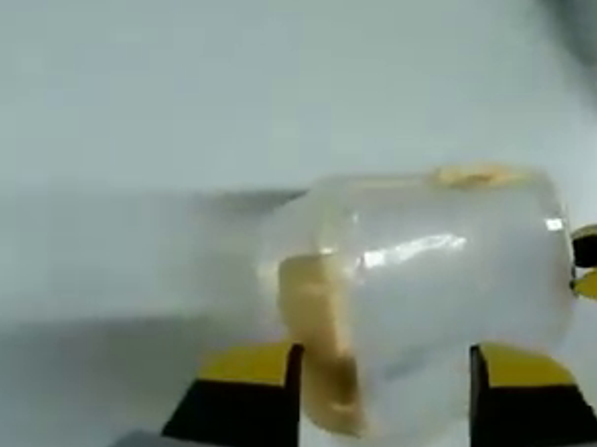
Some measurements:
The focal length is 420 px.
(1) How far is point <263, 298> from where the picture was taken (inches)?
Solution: 7.6
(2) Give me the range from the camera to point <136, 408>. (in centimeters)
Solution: 15.7
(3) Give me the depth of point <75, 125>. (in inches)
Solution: 6.2
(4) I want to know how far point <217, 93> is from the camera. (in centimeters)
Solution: 19.2
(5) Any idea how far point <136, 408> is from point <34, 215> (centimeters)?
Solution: 8.7
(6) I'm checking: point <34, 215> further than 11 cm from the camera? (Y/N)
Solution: Y
